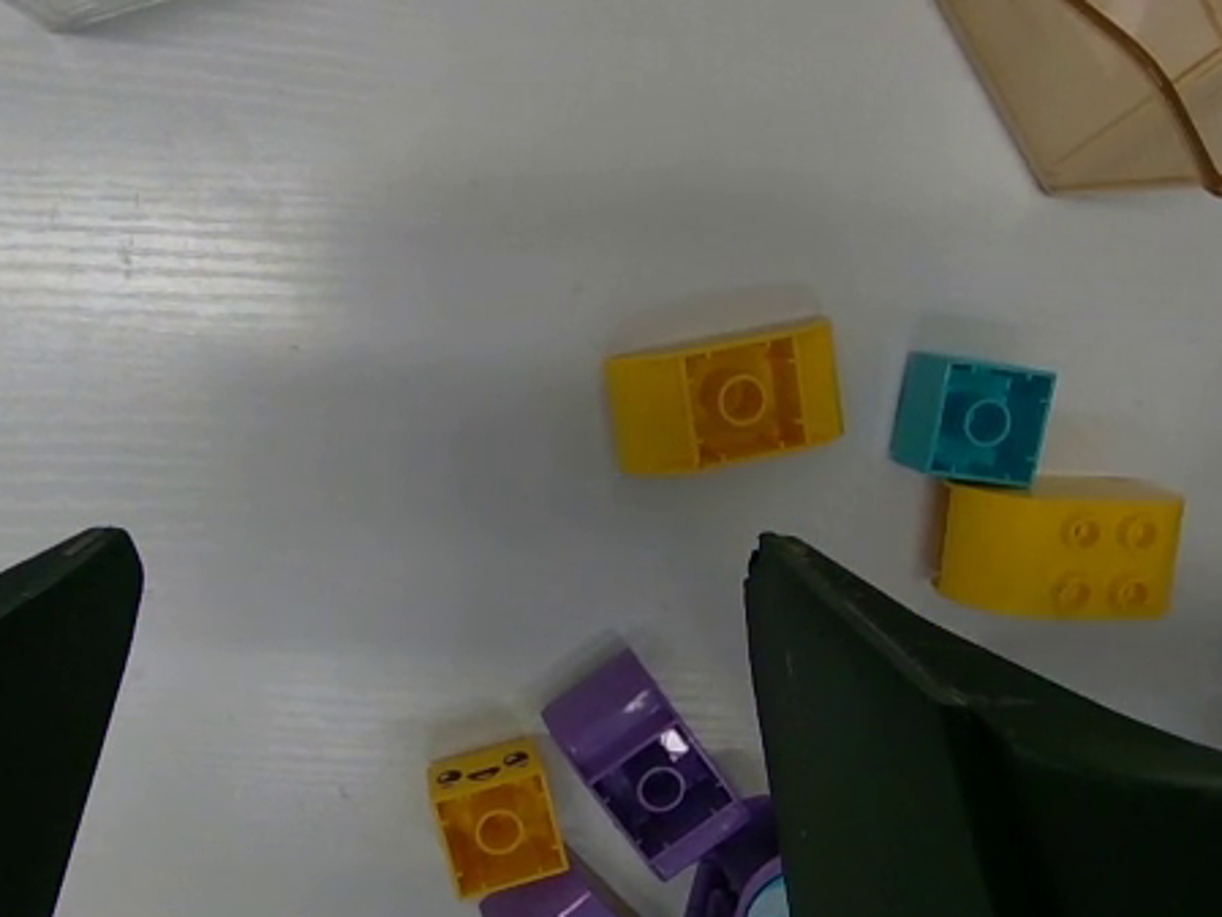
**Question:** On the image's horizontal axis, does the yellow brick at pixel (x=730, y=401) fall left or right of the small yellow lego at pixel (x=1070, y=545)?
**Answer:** left

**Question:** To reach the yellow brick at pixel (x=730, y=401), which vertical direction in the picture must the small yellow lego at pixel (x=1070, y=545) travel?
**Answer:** up

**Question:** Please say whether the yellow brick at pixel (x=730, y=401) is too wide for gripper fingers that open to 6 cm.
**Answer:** no

